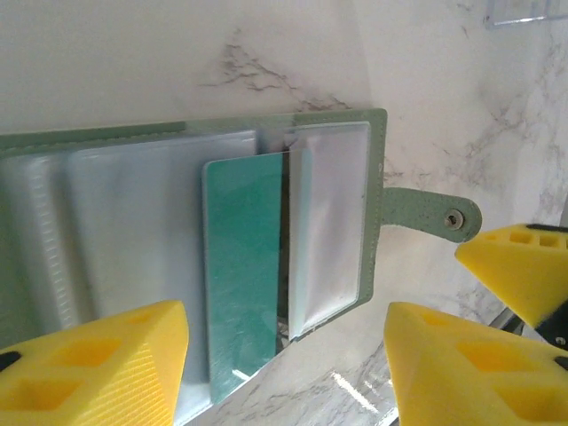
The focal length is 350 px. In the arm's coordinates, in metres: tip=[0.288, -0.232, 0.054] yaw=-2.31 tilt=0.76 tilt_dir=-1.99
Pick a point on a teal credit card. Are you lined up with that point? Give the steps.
Teal credit card: pixel (241, 276)
Spot straight below the gripper: (230, 281)
Offset right in the picture ≈ 0.005 m
Offset up in the picture ≈ 0.000 m
Picture right, in the arm's axes = (cos(yaw), sin(yaw)) = (cos(-2.31), sin(-2.31)) = (-0.674, -0.739)
Picture up, in the arm's axes = (-sin(yaw), cos(yaw)) = (0.739, -0.674)
Move = offset right × picture right + offset up × picture up = 0.005 × (-0.674, -0.739) + 0.000 × (0.739, -0.674) = (-0.003, -0.004) m
New position = tip + move = (0.288, -0.232) + (-0.003, -0.004) = (0.285, -0.236) m
Distance to move = √((-0.003)² + (-0.004)²) = 0.005 m
Lined up (within 0.02 m)? 0.005 < 0.02, so yes
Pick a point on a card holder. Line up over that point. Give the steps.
Card holder: pixel (377, 169)
Spot straight below the gripper: (230, 281)
Offset right in the picture ≈ 0.095 m
Offset up in the picture ≈ 0.025 m
Picture right, in the arm's axes = (cos(yaw), sin(yaw)) = (cos(-2.31), sin(-2.31)) = (-0.674, -0.739)
Picture up, in the arm's axes = (-sin(yaw), cos(yaw)) = (0.739, -0.674)
Move = offset right × picture right + offset up × picture up = 0.095 × (-0.674, -0.739) + 0.025 × (0.739, -0.674) = (-0.046, -0.087) m
New position = tip + move = (0.288, -0.232) + (-0.046, -0.087) = (0.242, -0.319) m
Distance to move = √((-0.046)² + (-0.087)²) = 0.098 m
Lined up to begin with (within 0.02 m)? 0.098 ≥ 0.02, so no
